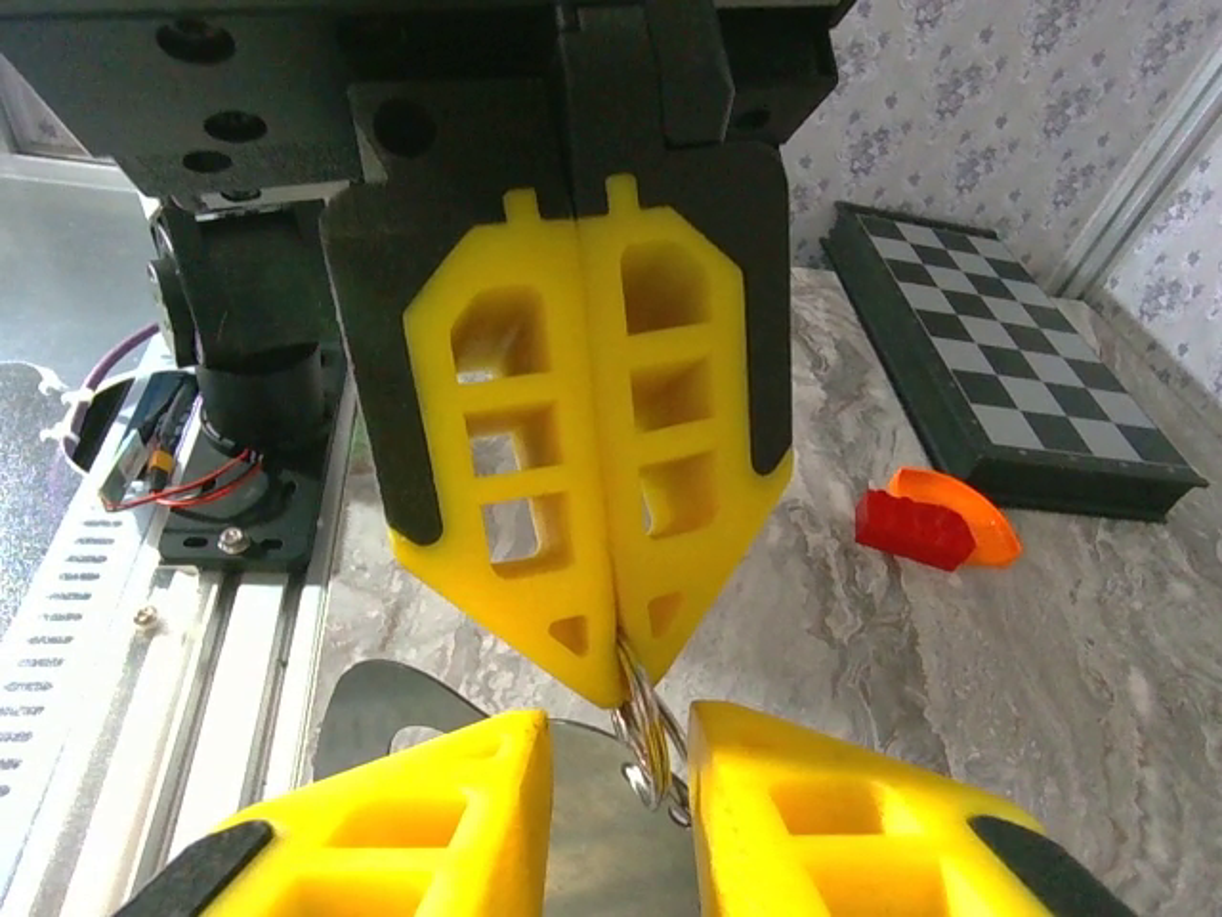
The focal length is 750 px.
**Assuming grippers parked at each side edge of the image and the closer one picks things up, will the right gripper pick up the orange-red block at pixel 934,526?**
Yes.

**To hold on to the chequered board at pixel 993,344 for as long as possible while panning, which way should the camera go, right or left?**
Right.

